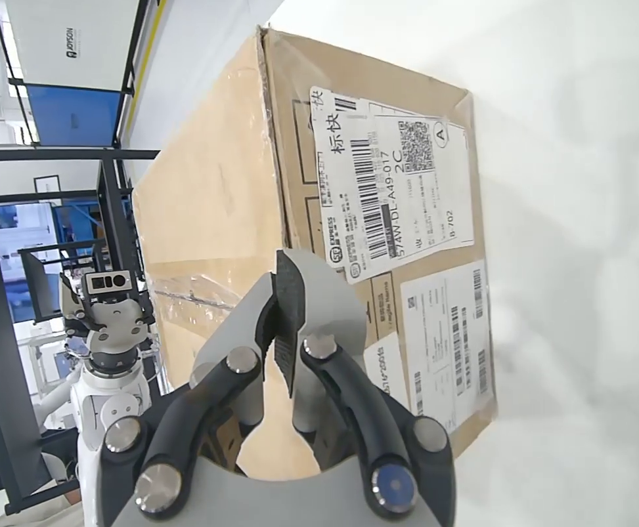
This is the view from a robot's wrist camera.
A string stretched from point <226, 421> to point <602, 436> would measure 23.2 centimetres.
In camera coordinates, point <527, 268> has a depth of 20.7 centimetres.
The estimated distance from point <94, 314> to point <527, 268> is 43.1 centimetres.
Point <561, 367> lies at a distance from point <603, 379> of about 2.2 centimetres.
